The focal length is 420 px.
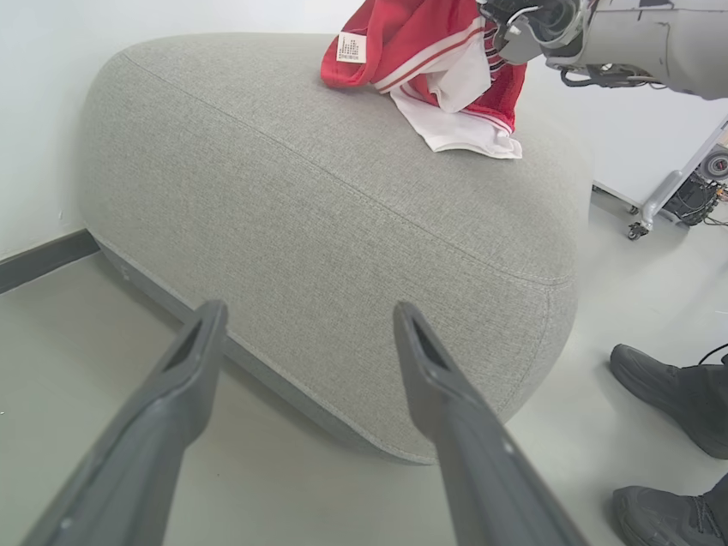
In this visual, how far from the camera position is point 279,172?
38.1 centimetres

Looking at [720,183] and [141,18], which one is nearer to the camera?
[141,18]

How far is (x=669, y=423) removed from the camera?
0.857m

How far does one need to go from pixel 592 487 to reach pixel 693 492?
0.219 metres

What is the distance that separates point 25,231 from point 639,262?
64.65 inches

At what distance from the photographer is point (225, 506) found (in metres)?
0.427

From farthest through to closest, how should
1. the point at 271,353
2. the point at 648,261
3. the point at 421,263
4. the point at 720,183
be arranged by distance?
the point at 720,183
the point at 648,261
the point at 271,353
the point at 421,263

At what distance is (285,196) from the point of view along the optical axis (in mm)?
380

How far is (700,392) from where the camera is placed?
81.1 centimetres

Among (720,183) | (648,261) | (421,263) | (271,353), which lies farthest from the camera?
(720,183)

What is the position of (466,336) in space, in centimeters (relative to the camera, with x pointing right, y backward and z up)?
(8.7, -36.9, -5.5)

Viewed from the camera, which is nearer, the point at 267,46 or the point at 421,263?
the point at 421,263

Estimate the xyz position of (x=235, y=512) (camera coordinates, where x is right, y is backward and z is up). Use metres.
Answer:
(-0.140, -0.426, -0.264)

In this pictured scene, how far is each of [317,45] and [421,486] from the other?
2.041 feet

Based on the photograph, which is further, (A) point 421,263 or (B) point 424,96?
(B) point 424,96

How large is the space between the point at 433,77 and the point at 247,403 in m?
0.450

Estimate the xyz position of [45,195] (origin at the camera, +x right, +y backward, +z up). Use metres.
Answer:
(-0.424, -0.505, 0.106)

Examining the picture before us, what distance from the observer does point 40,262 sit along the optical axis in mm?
544

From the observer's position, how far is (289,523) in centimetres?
44.2

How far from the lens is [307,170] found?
0.380 m

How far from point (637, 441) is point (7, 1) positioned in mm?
1096

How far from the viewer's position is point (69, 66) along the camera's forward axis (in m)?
0.451

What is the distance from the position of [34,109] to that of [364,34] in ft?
1.254
